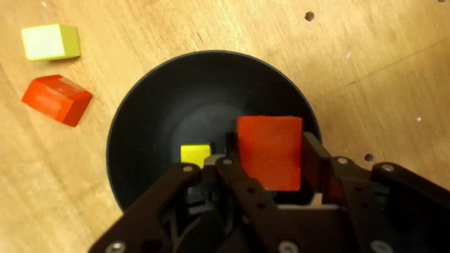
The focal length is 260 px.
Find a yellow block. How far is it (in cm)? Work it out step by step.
Position in the image: (50, 40)
Opposite edges: (48, 25), (53, 59)
Size in the image = sqrt((53 - 48)^2 + (59 - 25)^2) = 34 px
Actual size: about 2.9 cm
Depth = focal length * actual size / size in the image = 260 * 2.9 / 34 = 22.2 cm
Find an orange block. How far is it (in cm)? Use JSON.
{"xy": [55, 96], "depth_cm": 23.0}
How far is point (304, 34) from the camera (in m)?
0.261
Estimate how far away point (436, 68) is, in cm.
26.6
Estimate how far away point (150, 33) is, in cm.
25.8
